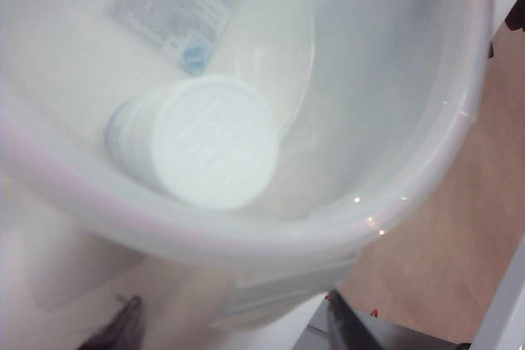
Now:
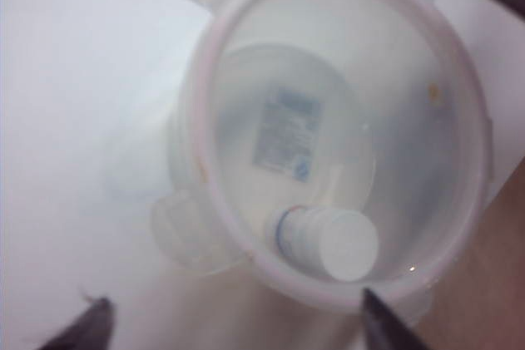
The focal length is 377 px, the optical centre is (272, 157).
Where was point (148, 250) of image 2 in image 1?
out of view
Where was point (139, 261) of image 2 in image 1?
out of view
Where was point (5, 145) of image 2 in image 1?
out of view
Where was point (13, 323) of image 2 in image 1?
out of view
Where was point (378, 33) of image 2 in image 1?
out of view
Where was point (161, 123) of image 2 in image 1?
out of view
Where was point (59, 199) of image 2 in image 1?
out of view
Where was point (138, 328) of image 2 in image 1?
out of view
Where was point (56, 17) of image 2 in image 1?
out of view
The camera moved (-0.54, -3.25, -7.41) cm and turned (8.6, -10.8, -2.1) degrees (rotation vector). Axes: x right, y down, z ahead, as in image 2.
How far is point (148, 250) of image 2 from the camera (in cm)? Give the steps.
In image 1: out of view, so can't triangulate
Depth ≈ 19.9 cm
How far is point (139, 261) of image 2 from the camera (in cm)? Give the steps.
In image 1: out of view, so can't triangulate
Depth ≈ 19.6 cm
